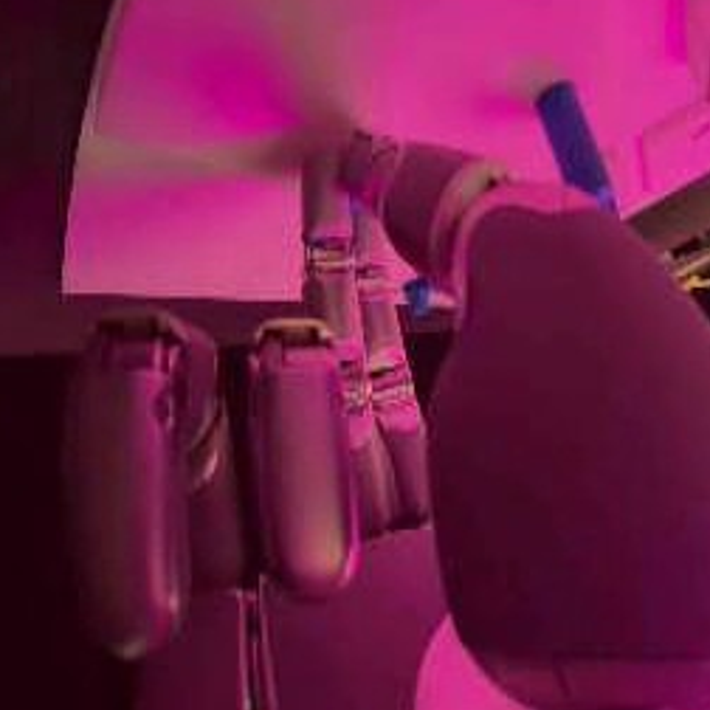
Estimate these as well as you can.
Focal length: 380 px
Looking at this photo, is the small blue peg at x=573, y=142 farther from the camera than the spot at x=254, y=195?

No

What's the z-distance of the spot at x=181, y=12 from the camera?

7.3 cm

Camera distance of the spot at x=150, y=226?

14.4 cm

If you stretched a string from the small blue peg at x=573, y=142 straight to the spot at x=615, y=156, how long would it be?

11.4 cm

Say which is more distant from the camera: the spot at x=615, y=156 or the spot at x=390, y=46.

The spot at x=615, y=156

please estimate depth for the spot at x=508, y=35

9.5 cm

